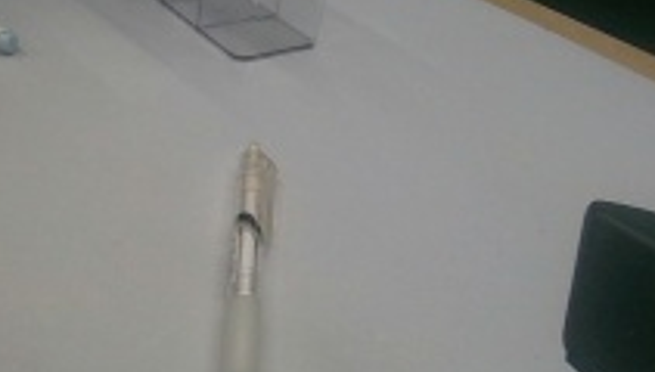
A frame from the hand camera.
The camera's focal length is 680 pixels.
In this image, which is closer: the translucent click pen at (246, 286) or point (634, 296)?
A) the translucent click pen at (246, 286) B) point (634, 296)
B
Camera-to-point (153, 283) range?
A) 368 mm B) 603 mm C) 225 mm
C
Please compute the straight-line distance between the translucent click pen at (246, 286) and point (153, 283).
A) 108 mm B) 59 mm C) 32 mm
C
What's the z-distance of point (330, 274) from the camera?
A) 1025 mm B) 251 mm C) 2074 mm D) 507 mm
B
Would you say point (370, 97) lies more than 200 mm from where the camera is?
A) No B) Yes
B
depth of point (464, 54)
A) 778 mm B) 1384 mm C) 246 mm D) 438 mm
D
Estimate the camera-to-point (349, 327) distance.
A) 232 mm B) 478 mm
A
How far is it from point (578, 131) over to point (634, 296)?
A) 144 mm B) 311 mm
B
